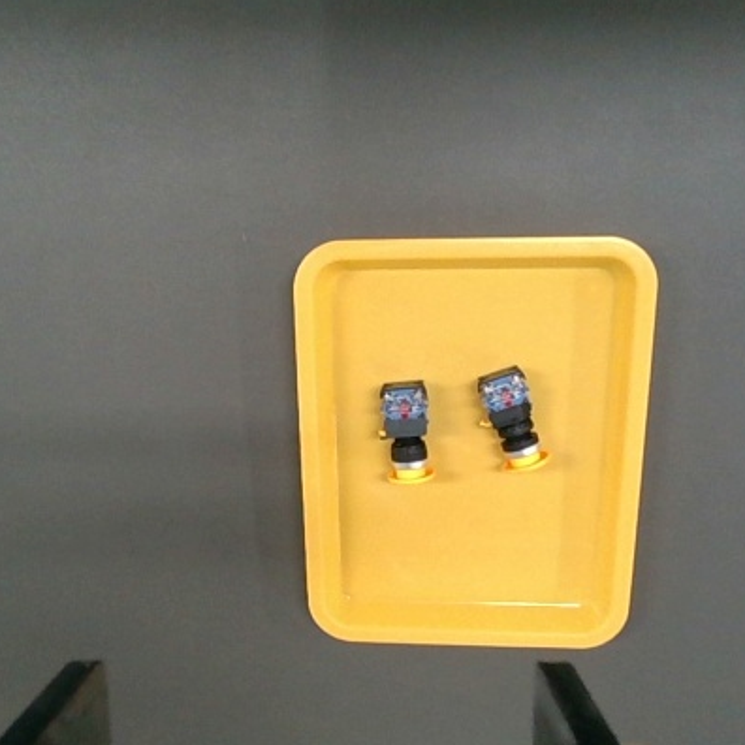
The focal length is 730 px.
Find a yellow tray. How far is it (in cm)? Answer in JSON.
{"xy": [482, 555], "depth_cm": 62.6}
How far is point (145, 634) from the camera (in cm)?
68.2
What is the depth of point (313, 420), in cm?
57.9
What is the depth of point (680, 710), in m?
0.650
